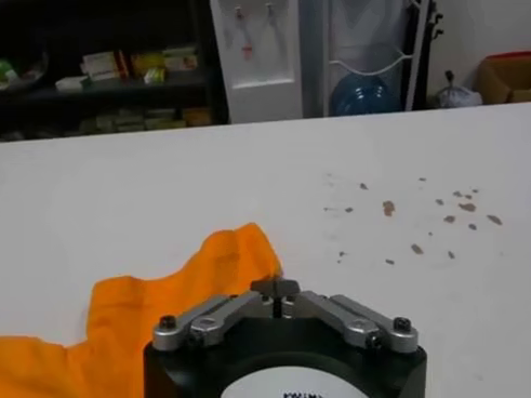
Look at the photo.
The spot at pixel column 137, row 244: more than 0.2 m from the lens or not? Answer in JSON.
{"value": true}
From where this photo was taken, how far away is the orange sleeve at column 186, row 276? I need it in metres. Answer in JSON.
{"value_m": 0.234}
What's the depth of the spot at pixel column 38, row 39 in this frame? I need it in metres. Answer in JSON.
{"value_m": 1.622}
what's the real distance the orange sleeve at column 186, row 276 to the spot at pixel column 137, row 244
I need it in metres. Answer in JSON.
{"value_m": 0.058}
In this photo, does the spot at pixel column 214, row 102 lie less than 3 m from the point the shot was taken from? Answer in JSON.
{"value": true}
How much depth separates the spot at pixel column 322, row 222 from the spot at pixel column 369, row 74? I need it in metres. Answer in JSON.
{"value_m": 1.094}
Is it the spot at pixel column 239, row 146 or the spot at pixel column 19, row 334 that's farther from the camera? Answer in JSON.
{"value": "spot at pixel column 239, row 146"}
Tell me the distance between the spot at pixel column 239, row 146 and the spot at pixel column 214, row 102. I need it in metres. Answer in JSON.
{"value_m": 1.209}
